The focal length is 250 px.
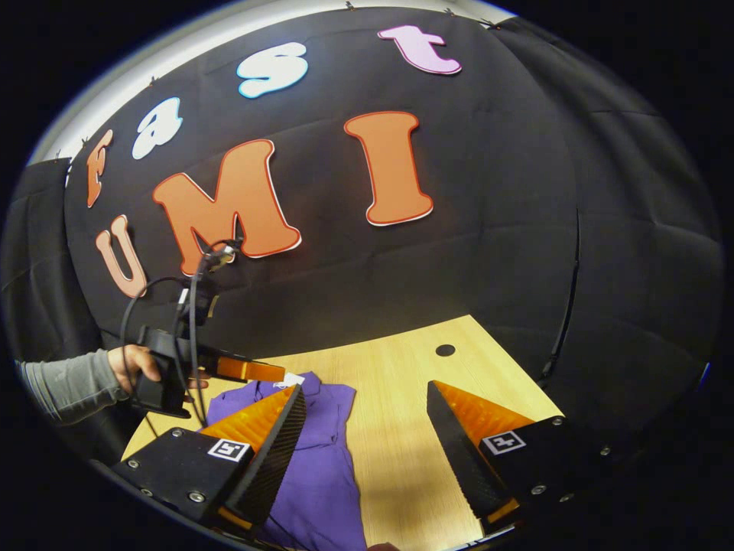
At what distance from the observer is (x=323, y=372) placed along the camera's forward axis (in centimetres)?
63.0

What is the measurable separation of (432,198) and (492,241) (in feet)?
0.74

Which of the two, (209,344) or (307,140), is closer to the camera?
(307,140)

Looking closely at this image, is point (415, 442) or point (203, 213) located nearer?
point (415, 442)

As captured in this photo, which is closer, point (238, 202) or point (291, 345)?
point (238, 202)

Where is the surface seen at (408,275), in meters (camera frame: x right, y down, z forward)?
(0.110, -0.001, 0.637)

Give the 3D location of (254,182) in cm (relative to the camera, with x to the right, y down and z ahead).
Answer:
(-24.4, -23.3, 46.1)

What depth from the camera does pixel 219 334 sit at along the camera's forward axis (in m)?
0.65

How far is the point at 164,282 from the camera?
53.8cm

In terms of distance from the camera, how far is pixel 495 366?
50.3cm

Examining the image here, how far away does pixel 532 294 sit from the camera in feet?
2.18

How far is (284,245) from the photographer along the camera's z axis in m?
0.54

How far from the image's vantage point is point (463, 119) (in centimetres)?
44.9

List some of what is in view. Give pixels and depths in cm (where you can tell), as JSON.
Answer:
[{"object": "garment", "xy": [316, 458], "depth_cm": 32.8}, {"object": "grey sleeve", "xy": [66, 386]}, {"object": "tag", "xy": [289, 379]}]

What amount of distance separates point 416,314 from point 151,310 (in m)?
0.87

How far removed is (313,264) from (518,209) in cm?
57.9

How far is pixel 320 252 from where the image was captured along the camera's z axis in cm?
56.9

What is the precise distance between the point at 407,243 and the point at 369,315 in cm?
25.6
